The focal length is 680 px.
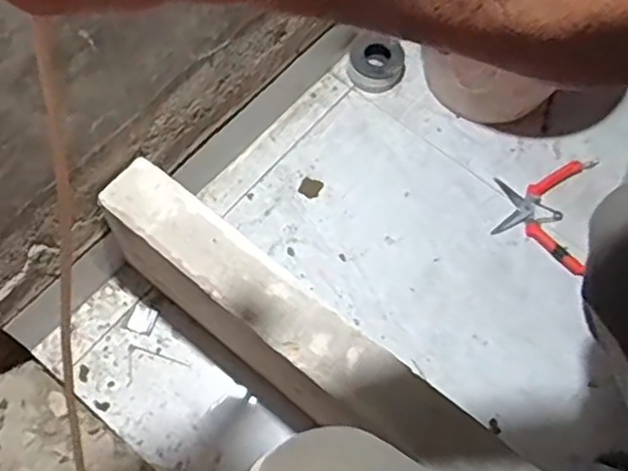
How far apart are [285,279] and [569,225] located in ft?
1.604

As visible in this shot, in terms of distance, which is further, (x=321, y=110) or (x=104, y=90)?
(x=321, y=110)

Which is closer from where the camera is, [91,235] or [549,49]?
[549,49]

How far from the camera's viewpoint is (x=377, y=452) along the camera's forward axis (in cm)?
45.8

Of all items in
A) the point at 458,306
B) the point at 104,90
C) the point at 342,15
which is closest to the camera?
the point at 342,15

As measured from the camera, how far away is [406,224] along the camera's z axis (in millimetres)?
977

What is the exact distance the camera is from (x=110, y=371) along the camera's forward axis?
2.796ft

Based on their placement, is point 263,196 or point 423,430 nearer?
point 423,430

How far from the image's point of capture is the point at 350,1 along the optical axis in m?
0.292

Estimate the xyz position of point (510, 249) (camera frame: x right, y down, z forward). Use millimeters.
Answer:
(279, 20, 979)

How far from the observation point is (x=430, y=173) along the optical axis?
1023 millimetres

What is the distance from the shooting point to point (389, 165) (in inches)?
40.38

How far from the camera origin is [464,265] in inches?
38.11

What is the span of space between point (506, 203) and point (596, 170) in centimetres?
15.0

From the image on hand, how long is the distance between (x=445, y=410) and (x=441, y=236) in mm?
349

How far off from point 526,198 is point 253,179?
0.403 meters

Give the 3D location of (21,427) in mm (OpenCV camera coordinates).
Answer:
(-367, 241, 834)

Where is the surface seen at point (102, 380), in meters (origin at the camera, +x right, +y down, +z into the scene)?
(-0.269, 0.184, 0.850)

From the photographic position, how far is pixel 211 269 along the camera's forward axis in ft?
2.336

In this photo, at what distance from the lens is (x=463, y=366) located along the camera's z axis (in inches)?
36.03

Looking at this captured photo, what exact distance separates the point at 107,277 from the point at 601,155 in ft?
2.498

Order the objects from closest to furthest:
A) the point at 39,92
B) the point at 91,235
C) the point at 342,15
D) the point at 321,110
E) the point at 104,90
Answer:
the point at 342,15 → the point at 39,92 → the point at 104,90 → the point at 91,235 → the point at 321,110

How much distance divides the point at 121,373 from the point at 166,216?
243 millimetres
